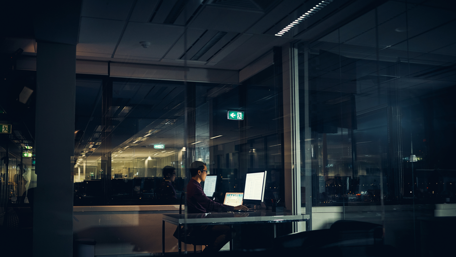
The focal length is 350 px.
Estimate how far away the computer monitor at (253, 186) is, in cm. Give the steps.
Endpoints: (264, 171), (260, 201)
Real span ≈ 37.2 cm
Span in pixels = √((264 − 260)² + (201 − 171)²) = 30 px
Distance from the camera = focal length × real span / span in pixels = 350 × 37.2 / 30 = 434.0 cm
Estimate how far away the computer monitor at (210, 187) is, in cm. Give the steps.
Endpoints: (211, 175), (208, 196)
Real span ≈ 29.7 cm
Span in pixels = √((211 − 208)² + (196 − 175)²) = 21 px
Distance from the camera = focal length × real span / span in pixels = 350 × 29.7 / 21 = 495.0 cm
